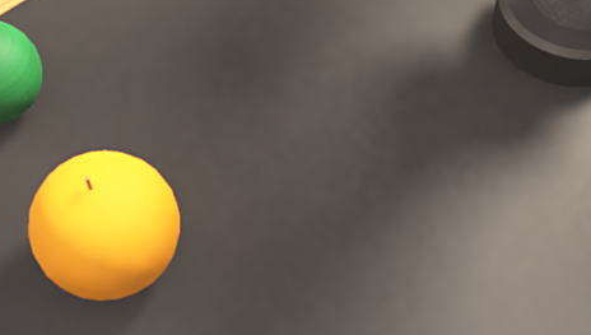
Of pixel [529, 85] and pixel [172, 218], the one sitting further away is pixel [529, 85].
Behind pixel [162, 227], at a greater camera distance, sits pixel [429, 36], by 142 mm.
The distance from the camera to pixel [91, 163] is 497 mm.
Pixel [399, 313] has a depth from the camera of 524 mm.
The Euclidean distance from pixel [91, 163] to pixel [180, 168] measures 93 mm.
